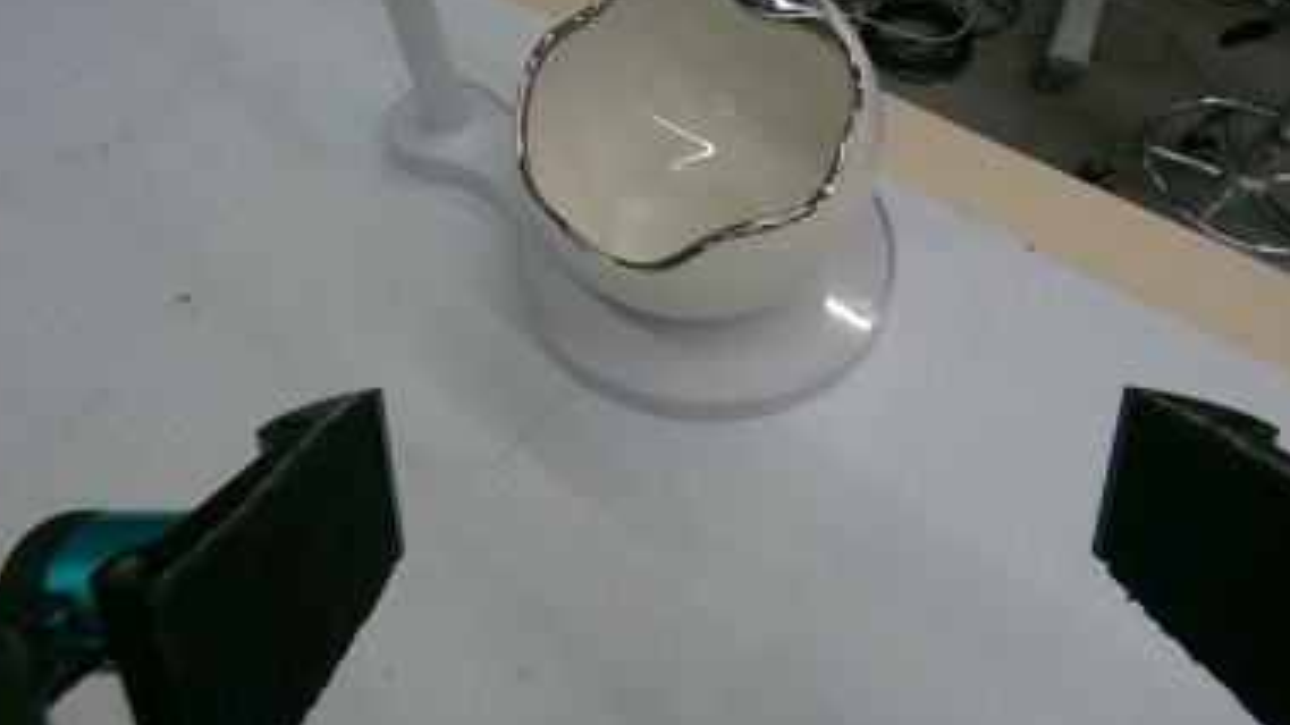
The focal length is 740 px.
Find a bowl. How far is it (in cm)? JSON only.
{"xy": [699, 107], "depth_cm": 31.5}
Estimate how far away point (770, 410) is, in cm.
29.6
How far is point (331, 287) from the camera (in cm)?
32.7
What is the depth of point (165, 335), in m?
0.31
